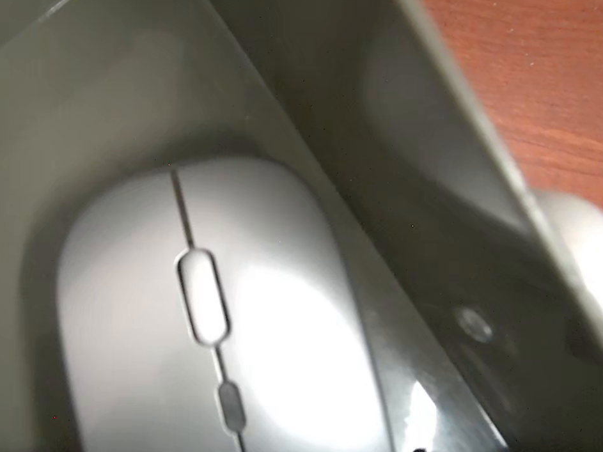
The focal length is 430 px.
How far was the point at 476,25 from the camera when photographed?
0.256m

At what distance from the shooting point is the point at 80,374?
0.072m

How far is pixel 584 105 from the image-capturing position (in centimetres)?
27.5

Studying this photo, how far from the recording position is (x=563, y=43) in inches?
10.56

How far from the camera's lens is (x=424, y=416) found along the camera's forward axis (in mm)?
116
